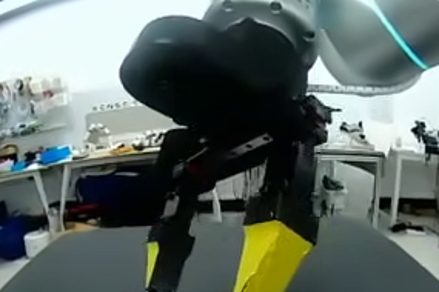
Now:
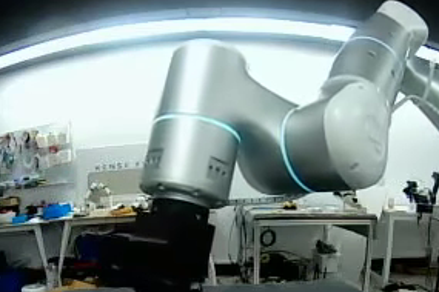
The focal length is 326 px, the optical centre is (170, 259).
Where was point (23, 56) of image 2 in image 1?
[11, 5]
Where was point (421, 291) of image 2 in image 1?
[429, 232]
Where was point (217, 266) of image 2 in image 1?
[222, 202]
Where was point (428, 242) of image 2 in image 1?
[437, 184]
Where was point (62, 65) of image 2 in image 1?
[51, 10]
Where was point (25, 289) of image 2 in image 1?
[27, 237]
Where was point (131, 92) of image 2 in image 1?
[126, 31]
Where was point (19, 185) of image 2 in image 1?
[15, 133]
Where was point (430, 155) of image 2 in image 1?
[438, 97]
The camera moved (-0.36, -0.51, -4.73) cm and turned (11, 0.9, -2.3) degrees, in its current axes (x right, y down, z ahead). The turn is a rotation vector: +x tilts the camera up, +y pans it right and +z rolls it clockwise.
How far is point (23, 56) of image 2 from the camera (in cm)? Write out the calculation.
Same point in image 1: (11, 5)
Lens distortion: too large to triangulate
Estimated depth ≈ 255.0 cm
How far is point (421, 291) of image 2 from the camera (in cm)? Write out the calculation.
Same point in image 1: (429, 232)
Lens distortion: too large to triangulate
Estimated depth ≈ 235.0 cm
